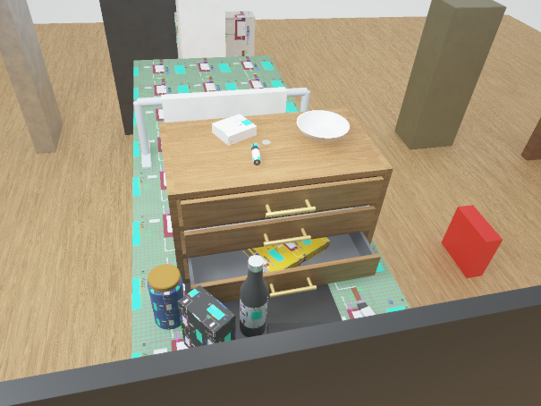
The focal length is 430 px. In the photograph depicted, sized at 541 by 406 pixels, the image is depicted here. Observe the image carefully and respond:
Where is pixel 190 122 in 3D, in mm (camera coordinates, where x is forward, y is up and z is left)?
(1111, 208, 207)

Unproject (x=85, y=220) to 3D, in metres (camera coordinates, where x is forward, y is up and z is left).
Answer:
(2.469, -0.099, 1.055)

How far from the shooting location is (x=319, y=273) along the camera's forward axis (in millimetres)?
1051

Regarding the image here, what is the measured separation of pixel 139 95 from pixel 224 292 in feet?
3.69

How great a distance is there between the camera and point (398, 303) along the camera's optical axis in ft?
3.54

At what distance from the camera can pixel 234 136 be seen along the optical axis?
1.03 metres

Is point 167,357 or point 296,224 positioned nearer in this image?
point 167,357

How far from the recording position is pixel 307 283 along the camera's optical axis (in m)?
1.07

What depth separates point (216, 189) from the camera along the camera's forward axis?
91.5 centimetres

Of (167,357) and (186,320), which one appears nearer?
(167,357)

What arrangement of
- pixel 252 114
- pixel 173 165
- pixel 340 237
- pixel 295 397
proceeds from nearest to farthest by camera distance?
pixel 295 397, pixel 173 165, pixel 340 237, pixel 252 114

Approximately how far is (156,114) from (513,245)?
212.2 centimetres

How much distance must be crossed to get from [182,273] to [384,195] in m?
0.53

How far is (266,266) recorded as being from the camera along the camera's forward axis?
1.09m

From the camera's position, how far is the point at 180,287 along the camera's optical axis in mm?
918

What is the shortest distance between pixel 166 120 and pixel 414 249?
1.64m

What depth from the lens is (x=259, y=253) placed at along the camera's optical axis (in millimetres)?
1117

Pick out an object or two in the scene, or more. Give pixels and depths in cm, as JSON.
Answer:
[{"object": "bowl", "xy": [323, 125], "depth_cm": 112.3}, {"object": "bottle", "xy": [253, 300], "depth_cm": 89.1}, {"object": "box", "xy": [233, 129], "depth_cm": 104.6}, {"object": "jar", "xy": [165, 295], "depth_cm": 90.0}]
